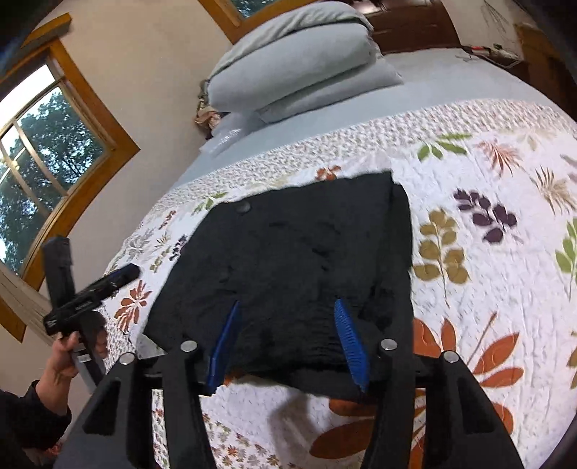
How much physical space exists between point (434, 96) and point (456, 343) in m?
0.600

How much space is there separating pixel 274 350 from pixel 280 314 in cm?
2.9

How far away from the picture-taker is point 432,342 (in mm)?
139

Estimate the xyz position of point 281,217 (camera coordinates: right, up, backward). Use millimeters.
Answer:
(-7, 29, -222)

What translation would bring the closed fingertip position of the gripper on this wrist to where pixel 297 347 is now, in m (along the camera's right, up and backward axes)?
(0.005, -0.034, -0.013)

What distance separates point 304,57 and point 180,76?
5.924 feet

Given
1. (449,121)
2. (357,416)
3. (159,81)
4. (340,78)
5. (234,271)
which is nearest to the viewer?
(357,416)

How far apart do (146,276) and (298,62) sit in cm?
83.5

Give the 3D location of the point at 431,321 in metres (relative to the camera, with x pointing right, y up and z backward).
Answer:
(0.120, -0.063, -0.151)

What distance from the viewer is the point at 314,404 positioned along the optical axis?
15.7 centimetres

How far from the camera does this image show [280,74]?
2.041ft

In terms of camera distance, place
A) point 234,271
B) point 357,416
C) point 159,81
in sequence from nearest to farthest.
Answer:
point 357,416, point 234,271, point 159,81

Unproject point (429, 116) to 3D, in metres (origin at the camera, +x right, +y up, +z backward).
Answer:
(0.302, 0.277, -0.343)

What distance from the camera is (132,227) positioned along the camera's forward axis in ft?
4.380

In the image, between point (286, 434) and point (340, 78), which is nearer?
point (286, 434)

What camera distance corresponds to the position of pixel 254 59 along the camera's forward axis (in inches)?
24.48

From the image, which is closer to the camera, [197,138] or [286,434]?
[286,434]

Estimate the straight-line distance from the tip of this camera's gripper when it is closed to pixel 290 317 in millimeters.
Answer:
33

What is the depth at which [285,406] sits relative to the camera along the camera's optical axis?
168 millimetres

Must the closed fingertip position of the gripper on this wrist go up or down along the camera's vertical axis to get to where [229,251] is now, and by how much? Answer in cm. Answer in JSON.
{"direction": "up", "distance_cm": 3.0}

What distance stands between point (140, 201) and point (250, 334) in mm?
1682

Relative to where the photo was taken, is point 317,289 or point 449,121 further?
point 449,121

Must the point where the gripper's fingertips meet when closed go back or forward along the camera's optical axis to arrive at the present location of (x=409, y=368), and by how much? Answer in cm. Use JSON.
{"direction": "back", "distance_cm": 6.9}

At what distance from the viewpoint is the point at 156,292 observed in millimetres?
423

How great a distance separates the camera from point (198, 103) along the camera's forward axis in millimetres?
1710

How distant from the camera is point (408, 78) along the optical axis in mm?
552

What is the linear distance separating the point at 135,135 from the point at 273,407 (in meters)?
1.933
